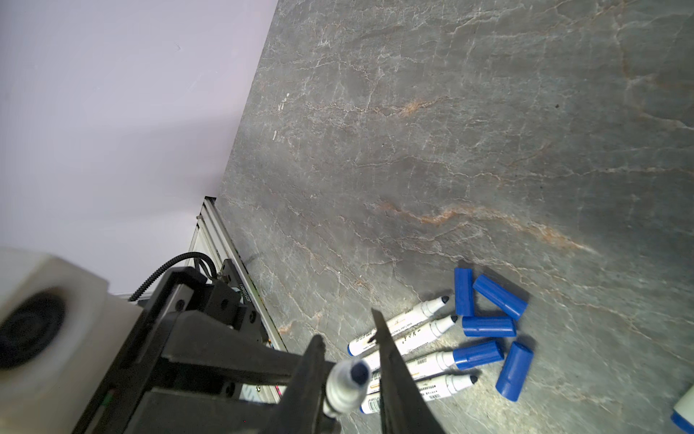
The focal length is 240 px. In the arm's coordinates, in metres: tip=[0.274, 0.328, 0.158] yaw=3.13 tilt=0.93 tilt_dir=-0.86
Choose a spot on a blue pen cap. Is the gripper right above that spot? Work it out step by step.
Blue pen cap: at (463, 273)
Spot straight below the gripper: (460, 299)
Gap right in the picture ≈ 0.004 m
Gap up in the picture ≈ 0.019 m
Picture right, in the arm's axes = (cos(yaw), sin(yaw)) = (cos(3.13), sin(3.13)) = (-1.000, 0.012)
Picture up, in the arm's axes = (-sin(yaw), cos(yaw)) = (-0.012, -1.000)
Move = gap right × picture right + gap up × picture up = 0.004 × (-1.000, 0.012) + 0.019 × (-0.012, -1.000) = (-0.004, -0.019) m
Target = tip + move = (0.274, 0.328) + (-0.004, -0.019) = (0.270, 0.309) m
Distance to move = √((-0.004)² + (-0.019)²) = 0.019 m
Lined up (within 0.02 m)? 0.019 < 0.02, so yes
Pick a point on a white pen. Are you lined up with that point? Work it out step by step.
White pen: at (427, 333)
Spot straight below the gripper: (460, 299)
Gap right in the picture ≈ -0.030 m
Gap up in the picture ≈ -0.029 m
Picture right, in the arm's axes = (cos(yaw), sin(yaw)) = (cos(3.13), sin(3.13)) = (-1.000, 0.012)
Picture up, in the arm's axes = (-sin(yaw), cos(yaw)) = (-0.012, -1.000)
Move = gap right × picture right + gap up × picture up = -0.030 × (-1.000, 0.012) + (-0.029) × (-0.012, -1.000) = (0.030, 0.029) m
Target = tip + move = (0.274, 0.328) + (0.030, 0.029) = (0.304, 0.357) m
Distance to move = √(0.030² + 0.029²) = 0.042 m
Lined up (within 0.02 m)? 0.042 ≥ 0.02, so no
